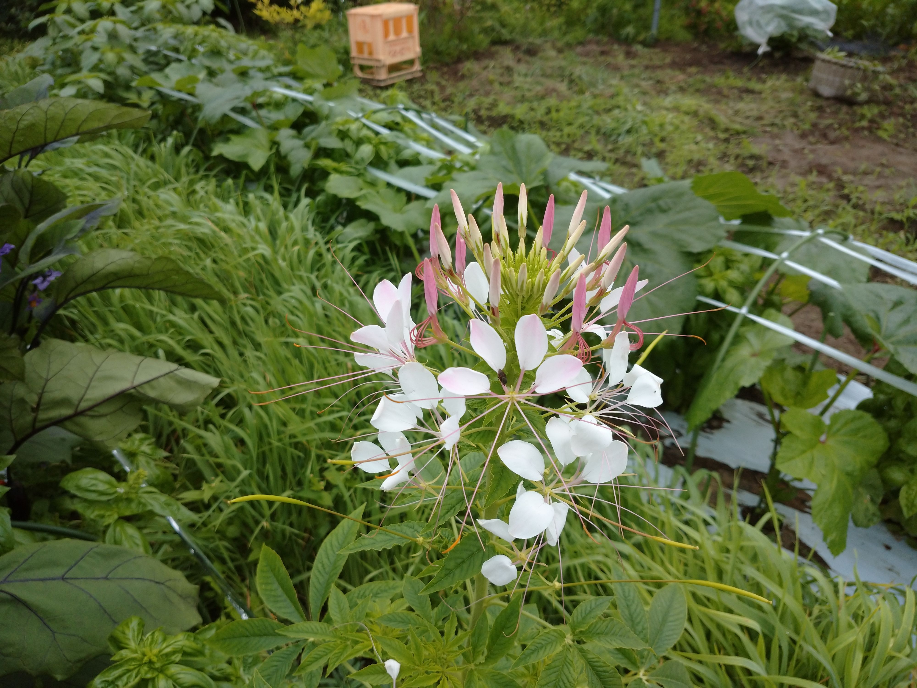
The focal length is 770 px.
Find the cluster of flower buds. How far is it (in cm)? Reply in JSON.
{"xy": [510, 375], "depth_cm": 39.5}
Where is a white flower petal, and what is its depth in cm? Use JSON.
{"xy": [530, 341], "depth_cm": 35.3}
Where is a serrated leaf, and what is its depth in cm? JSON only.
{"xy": [831, 463], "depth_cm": 68.2}
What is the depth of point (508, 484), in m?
0.370
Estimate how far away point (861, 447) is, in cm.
68.8
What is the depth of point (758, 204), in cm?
84.3
